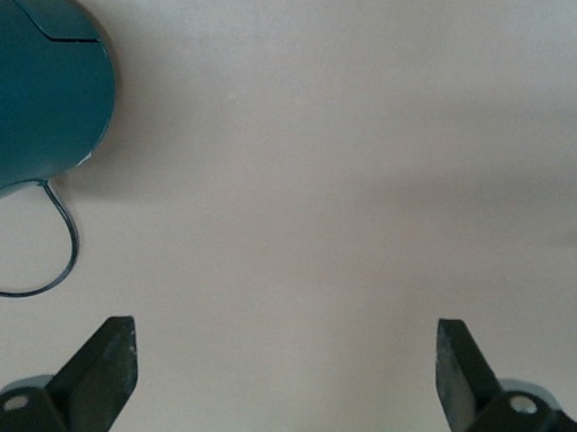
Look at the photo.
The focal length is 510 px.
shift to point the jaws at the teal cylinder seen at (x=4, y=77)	Left: 23.8cm, up: 10.6cm.
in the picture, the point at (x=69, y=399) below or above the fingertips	Below.
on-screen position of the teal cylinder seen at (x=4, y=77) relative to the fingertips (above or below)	Above.
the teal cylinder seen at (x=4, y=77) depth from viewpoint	40.1cm.
